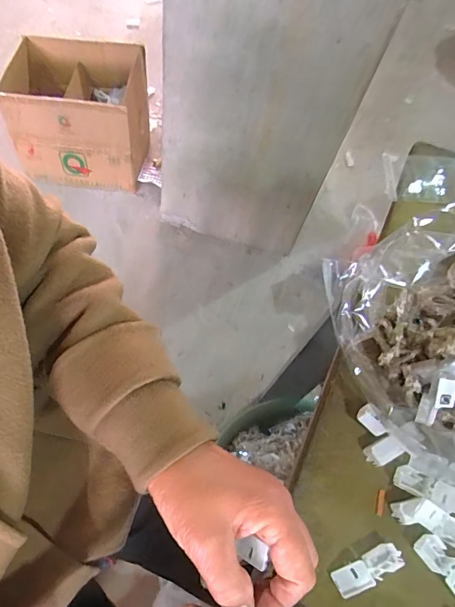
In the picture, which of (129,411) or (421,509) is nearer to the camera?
(129,411)

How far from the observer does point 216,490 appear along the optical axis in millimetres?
204

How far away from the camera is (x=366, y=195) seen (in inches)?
61.36

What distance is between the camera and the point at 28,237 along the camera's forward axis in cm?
25.0

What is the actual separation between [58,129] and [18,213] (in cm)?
110.0

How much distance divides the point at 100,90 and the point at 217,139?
0.49m

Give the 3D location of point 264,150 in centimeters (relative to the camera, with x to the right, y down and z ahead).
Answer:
(6.4, -34.4, 106.5)

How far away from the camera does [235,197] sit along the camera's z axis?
1208mm

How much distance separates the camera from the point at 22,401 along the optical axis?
19.4 cm

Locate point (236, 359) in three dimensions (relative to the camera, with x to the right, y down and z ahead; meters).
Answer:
(0.014, 0.189, 1.200)

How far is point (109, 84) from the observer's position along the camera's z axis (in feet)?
4.30

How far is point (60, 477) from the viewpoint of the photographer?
293 millimetres

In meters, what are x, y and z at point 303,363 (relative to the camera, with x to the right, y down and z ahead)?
(0.144, 0.137, 0.829)

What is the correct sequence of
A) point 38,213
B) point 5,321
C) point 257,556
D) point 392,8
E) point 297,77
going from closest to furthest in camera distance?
point 5,321 → point 257,556 → point 38,213 → point 392,8 → point 297,77

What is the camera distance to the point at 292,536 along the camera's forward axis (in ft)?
0.66

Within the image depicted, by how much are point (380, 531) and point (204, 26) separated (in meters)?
0.92

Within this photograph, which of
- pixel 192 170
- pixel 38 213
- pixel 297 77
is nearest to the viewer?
pixel 38 213

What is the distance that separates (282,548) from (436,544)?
17.7 centimetres

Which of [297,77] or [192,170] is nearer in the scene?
[297,77]

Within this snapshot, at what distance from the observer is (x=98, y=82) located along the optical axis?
1315mm

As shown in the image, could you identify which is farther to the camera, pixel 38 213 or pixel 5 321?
pixel 38 213

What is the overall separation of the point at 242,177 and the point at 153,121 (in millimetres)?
600

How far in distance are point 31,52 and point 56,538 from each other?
59.05 inches
